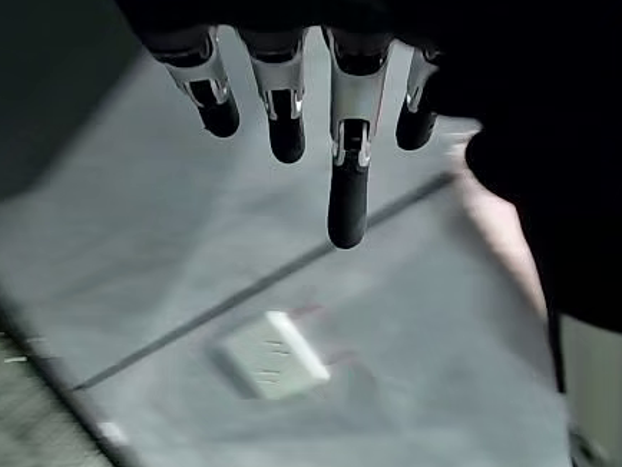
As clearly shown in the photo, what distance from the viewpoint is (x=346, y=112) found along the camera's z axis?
5.36 inches

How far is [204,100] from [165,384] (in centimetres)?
46.5

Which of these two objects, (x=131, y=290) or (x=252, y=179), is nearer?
(x=252, y=179)

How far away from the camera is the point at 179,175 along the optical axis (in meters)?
0.410

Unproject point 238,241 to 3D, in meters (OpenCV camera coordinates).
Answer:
(-0.066, 0.007, 0.414)

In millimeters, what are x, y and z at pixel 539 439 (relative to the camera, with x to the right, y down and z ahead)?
(190, 170, 369)

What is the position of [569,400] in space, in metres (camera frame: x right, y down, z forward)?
(0.055, 0.035, 0.094)

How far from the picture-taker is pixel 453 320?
360 millimetres

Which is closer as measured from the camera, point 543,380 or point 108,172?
point 543,380

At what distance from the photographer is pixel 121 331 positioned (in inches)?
20.62

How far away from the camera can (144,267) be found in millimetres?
472

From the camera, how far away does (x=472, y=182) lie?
0.315 metres

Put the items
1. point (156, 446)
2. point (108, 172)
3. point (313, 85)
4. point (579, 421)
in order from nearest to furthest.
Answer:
point (579, 421) → point (313, 85) → point (108, 172) → point (156, 446)

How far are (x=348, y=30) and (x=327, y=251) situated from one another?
31.1 centimetres

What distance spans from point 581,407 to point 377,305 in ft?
0.962

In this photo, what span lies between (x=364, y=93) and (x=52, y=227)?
1.560ft

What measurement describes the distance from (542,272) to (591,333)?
0.013m

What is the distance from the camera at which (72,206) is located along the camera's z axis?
477mm

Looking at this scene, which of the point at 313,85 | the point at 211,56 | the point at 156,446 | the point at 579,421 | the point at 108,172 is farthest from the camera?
the point at 156,446

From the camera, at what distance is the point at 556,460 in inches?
14.56

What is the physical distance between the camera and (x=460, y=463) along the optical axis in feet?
1.344

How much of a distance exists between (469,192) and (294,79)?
0.720 ft

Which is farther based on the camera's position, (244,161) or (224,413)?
(224,413)
